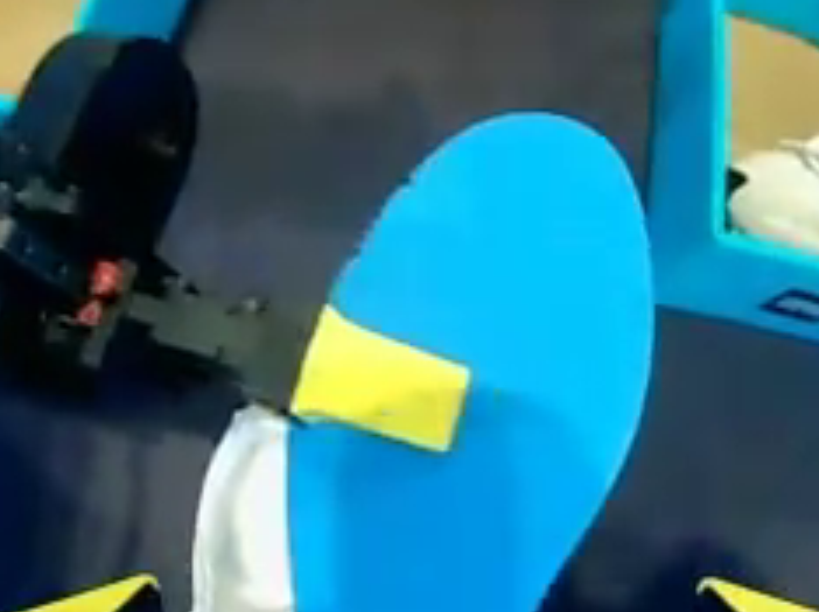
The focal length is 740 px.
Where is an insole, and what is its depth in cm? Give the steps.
Location: (509, 267)
Edge pixels: (290, 450), (581, 538)
Span in pixels = √((581 - 290)² + (538 - 450)²) = 304 px
True span ≈ 7.7 cm
Depth = focal length · true span / span in pixels = 740 · 7.7 / 304 = 18.7 cm
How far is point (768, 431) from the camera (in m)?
0.52
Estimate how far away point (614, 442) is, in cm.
18.5
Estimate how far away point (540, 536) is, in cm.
18.1
